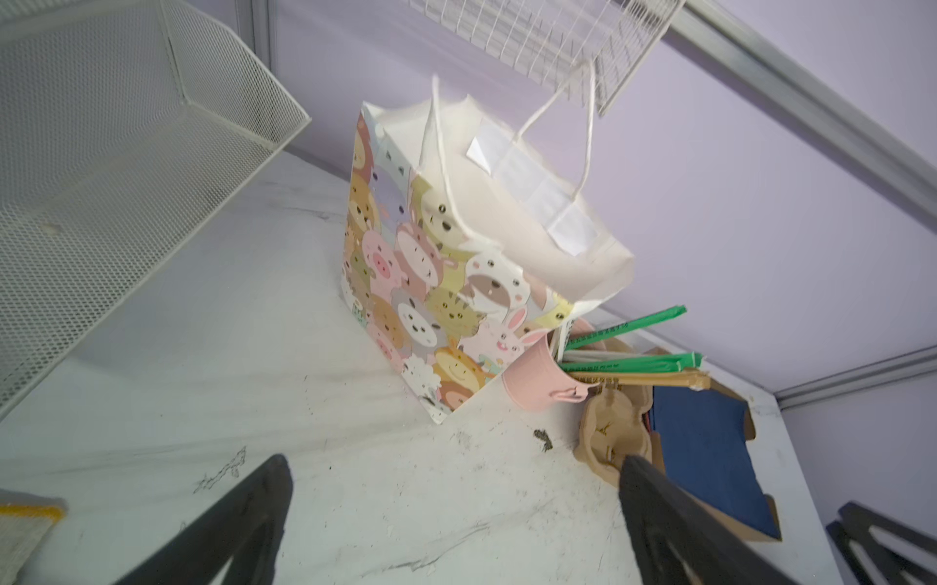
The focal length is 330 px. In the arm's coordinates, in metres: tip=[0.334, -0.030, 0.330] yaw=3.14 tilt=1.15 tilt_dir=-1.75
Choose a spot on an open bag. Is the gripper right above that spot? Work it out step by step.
Open bag: at (440, 283)
Spot straight below the gripper: (335, 535)
Offset right in the picture ≈ 0.027 m
Offset up in the picture ≈ 0.145 m
Picture right, in the arm's axes = (cos(yaw), sin(yaw)) = (cos(3.14), sin(3.14)) = (-1.000, 0.002)
Picture up, in the arm's axes = (-sin(yaw), cos(yaw)) = (-0.002, -1.000)
Move = offset right × picture right + offset up × picture up = 0.027 × (-1.000, 0.002) + 0.145 × (-0.002, -1.000) = (-0.027, -0.145) m
New position = tip + move = (0.334, -0.030) + (-0.027, -0.145) = (0.307, -0.175) m
Distance to move = √((-0.027)² + (-0.145)²) = 0.147 m
Lined up (within 0.02 m)? 0.147 ≥ 0.02, so no
